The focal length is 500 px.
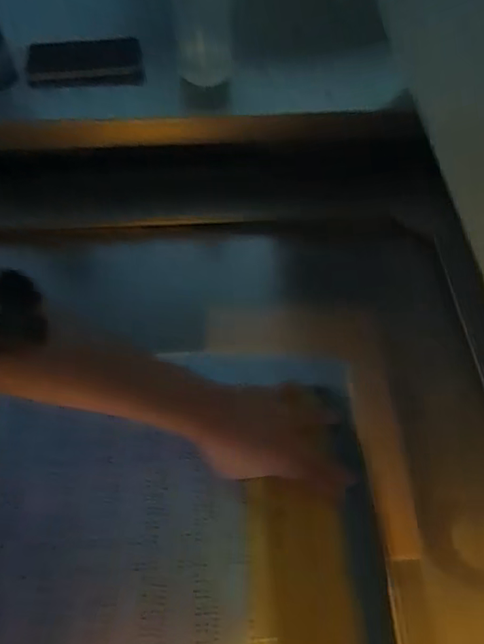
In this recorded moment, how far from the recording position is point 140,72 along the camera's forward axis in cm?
68.7

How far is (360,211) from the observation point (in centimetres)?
71.9

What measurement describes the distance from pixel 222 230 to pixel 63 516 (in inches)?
16.12

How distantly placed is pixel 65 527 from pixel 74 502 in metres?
0.024

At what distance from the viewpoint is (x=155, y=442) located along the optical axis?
0.547 meters

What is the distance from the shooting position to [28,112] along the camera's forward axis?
0.678 m

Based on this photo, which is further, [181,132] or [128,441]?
[181,132]

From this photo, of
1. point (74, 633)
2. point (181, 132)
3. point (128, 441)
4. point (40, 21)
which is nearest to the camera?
point (74, 633)

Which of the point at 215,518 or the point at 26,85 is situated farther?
the point at 26,85

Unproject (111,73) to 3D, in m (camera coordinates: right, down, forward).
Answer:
(-0.179, -0.341, 0.679)

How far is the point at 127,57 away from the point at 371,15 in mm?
333

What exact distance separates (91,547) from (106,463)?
81 millimetres

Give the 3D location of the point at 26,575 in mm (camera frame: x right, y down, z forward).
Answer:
(-208, 245, 492)

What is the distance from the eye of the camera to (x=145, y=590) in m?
0.489

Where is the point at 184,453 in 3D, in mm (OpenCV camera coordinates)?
(-62, 141, 540)

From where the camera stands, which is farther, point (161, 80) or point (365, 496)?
point (161, 80)

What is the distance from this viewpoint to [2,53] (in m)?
0.647

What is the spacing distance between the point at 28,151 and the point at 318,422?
1.720 ft

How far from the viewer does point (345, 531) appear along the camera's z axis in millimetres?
493

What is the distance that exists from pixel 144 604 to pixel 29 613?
4.22 inches

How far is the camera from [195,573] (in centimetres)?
49.4

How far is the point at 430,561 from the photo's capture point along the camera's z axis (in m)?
0.640

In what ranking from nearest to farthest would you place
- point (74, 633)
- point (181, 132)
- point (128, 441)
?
1. point (74, 633)
2. point (128, 441)
3. point (181, 132)
